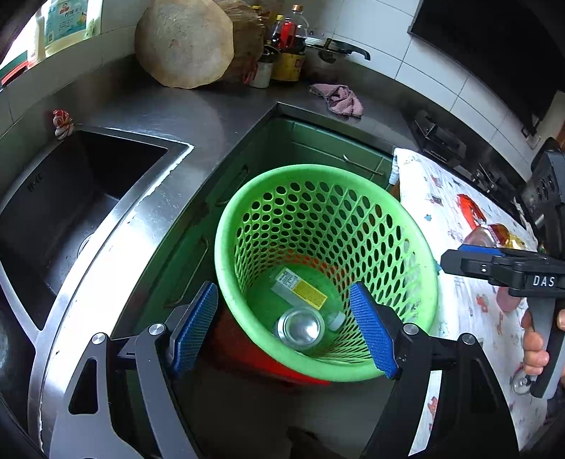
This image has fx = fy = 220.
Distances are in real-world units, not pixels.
How much distance lies between point (97, 229) and point (401, 154), point to point?
Just about 61.4 centimetres.
the depth at point (420, 108)?
77.2 centimetres, roughly.
Need depth of point (239, 103) from the camera.
45.4 centimetres or so.
Distance, point (268, 194) to point (257, 190)?
approx 2.9 centimetres
Depth to point (268, 194), please.
Approximately 28.4 centimetres.
